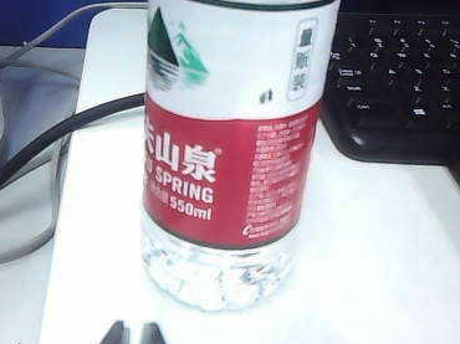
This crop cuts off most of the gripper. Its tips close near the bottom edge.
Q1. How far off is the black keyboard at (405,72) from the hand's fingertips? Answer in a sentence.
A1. From the fingertips, the distance to the black keyboard at (405,72) comes to 31.7 centimetres.

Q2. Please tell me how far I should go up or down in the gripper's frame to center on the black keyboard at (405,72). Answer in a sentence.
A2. The gripper's vertical error to the black keyboard at (405,72), expressed in its own frame, is 8.2 centimetres down.

